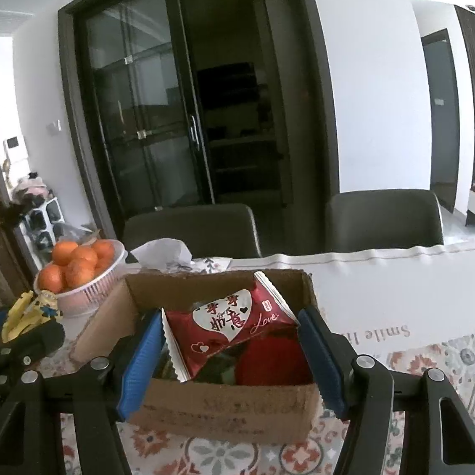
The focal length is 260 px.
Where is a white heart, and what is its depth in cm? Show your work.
Location: (223, 315)
Opposite edges: (203, 328), (250, 309)
Span in the image = sqrt((250 - 203)^2 + (328 - 309)^2) = 51 px
Physical span: about 2.2 cm
Distance = focal length * physical span / span in the image = 260 * 2.2 / 51 = 11.2 cm
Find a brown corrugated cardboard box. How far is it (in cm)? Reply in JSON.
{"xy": [221, 412], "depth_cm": 18.9}
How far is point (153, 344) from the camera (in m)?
0.10
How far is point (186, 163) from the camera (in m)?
1.47
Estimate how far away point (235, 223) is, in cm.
61.7
